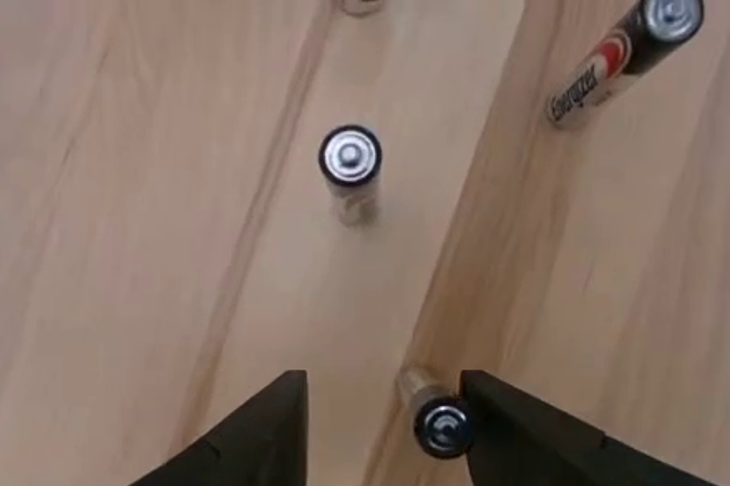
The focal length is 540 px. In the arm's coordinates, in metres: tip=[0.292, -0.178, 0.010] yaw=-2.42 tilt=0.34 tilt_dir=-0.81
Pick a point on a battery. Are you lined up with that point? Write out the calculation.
Battery: pixel (657, 25)
Going straight down, the gripper lands at: (377, 382)
Offset right in the image ≈ 0.042 m
Offset up in the image ≈ 0.063 m
Image right, in the arm's axes = (cos(yaw), sin(yaw)) = (cos(-2.42), sin(-2.42)) = (-0.751, -0.661)
Image up, in the arm's axes = (-sin(yaw), cos(yaw)) = (0.661, -0.751)
Move = offset right × image right + offset up × image up = 0.042 × (-0.751, -0.661) + 0.063 × (0.661, -0.751) = (0.010, -0.075) m
Target = tip + move = (0.292, -0.178) + (0.010, -0.075) = (0.302, -0.253) m
Distance to move = √(0.010² + (-0.075)²) = 0.076 m
Lined up (within 0.02 m)? 0.076 ≥ 0.02, so no
